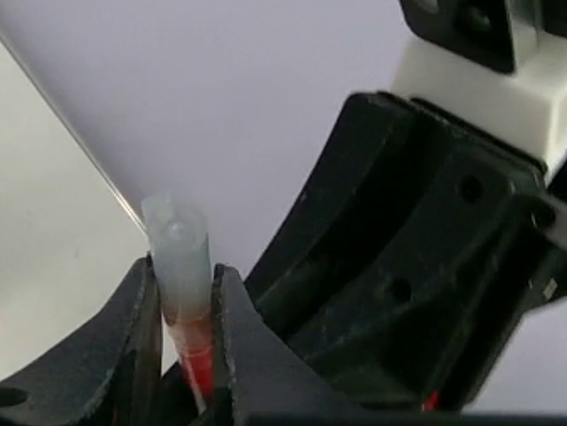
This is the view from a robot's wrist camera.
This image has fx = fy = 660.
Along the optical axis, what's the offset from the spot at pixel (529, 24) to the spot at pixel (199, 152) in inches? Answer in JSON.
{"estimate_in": 24.8}
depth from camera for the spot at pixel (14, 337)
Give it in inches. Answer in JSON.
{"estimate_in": 22.1}
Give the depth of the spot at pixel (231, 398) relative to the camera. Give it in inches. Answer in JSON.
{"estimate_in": 3.1}
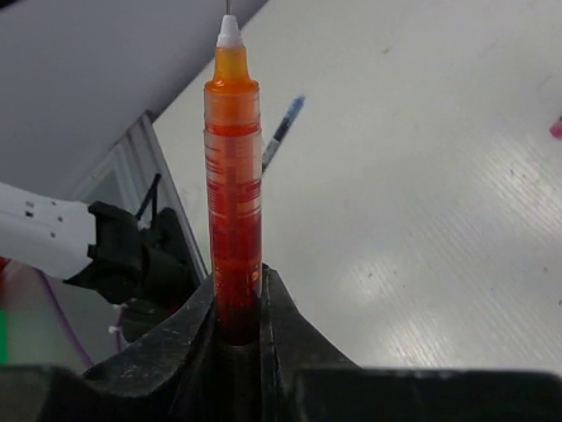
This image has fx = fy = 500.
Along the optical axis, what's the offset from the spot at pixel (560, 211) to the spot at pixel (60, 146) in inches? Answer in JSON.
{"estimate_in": 14.6}
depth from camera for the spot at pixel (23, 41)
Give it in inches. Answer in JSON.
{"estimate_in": 24.3}
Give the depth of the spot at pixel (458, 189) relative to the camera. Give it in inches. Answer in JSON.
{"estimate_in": 17.2}
